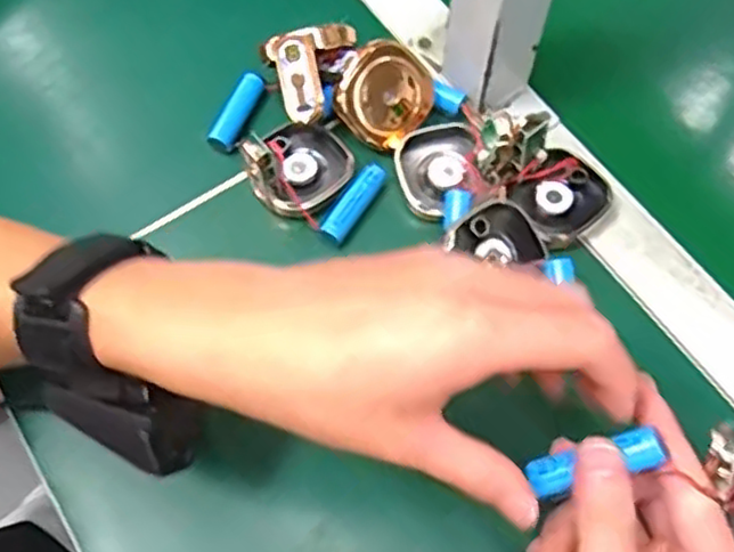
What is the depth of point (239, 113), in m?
0.439
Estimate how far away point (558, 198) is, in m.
0.411
